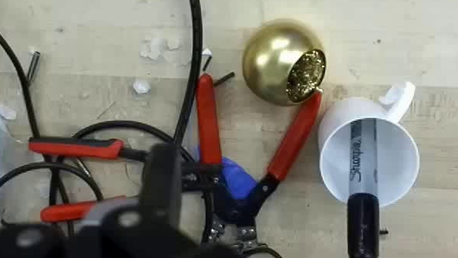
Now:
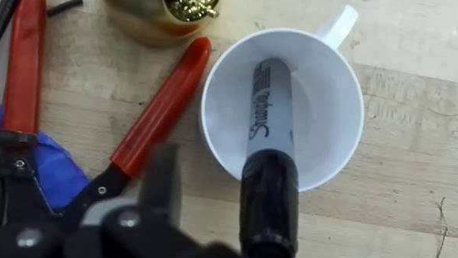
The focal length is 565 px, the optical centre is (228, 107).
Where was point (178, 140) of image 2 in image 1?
[307, 151]
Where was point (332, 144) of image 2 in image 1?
[402, 171]
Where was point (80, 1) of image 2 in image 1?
[233, 74]
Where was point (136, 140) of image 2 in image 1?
[281, 159]
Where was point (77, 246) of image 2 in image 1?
on the gripper
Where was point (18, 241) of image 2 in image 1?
on the gripper
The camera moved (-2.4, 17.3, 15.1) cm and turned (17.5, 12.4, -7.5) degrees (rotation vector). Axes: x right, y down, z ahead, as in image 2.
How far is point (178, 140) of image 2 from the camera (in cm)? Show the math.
Same point in image 1: (307, 151)
Lens distortion: small
Without the rotation = (307, 151) rotated by (-17.5, -12.4, 7.5) degrees = (166, 337)
Disparity in y = 337 - 140 = 197 px
Pixels from centre = 337 - 107 = 230 px
Depth = (focal length · move down - pixels from centre · move ahead) / disparity = (565 · 17.3 - 230 · 15.1) / 197 = (9774.5 - 3473) / 197 = 6301.5 / 197 = 32.0 cm
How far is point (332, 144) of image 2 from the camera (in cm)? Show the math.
Same point in image 1: (402, 171)
Lens distortion: small
Without the rotation = (402, 171) rotated by (-17.5, -12.4, 7.5) degrees = (262, 367)
Disparity in y = 367 - 144 = 223 px
Pixels from centre = 367 - 107 = 260 px
Depth = (focal length · move down - pixels from centre · move ahead) / disparity = (565 · 17.3 - 260 · 15.1) / 223 = (9774.5 - 3926) / 223 = 5848.5 / 223 = 26.2 cm
